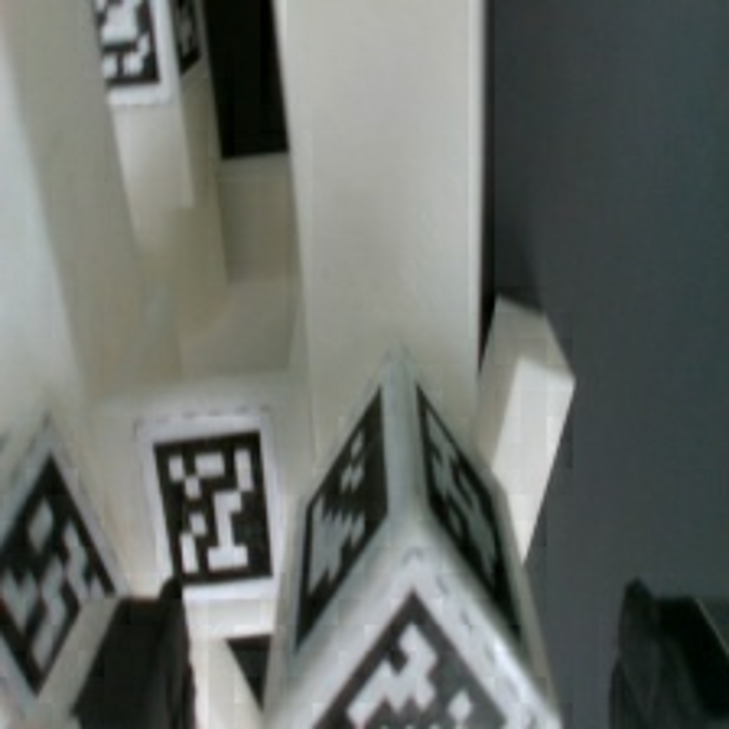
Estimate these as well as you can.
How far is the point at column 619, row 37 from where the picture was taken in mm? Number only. 179
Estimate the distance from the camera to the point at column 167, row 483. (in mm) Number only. 102
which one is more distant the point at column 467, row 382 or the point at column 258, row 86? point at column 258, row 86
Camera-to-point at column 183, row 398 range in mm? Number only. 99
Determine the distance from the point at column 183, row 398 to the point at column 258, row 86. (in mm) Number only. 100
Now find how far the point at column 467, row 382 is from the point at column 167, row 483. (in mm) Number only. 60
